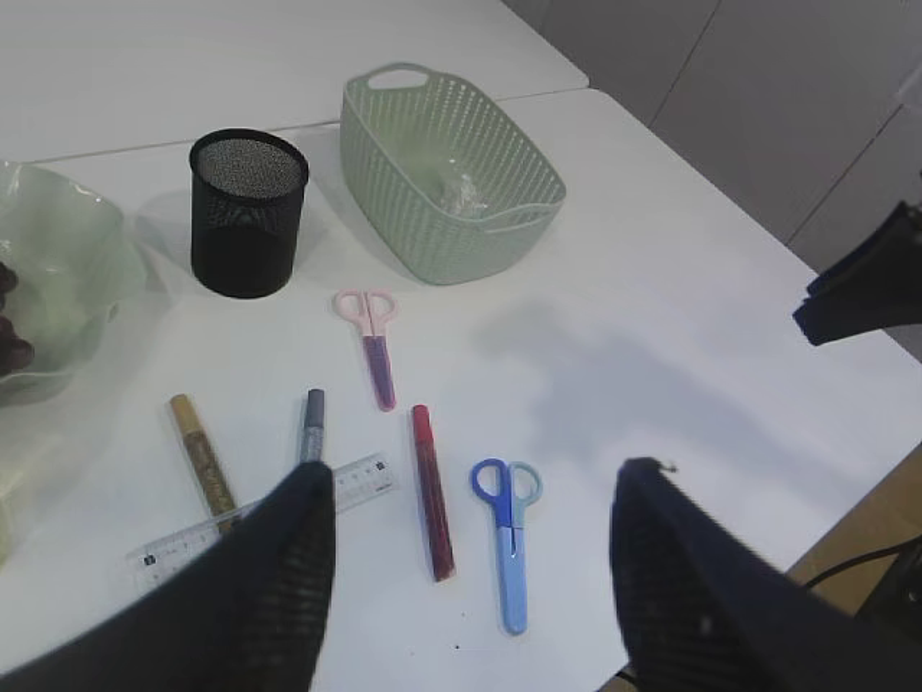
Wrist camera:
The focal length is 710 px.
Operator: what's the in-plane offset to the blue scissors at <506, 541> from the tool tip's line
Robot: Correction is 1.0 in to the right and 9.3 in down.
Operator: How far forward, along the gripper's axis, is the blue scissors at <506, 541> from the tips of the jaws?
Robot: 11.5 in more.
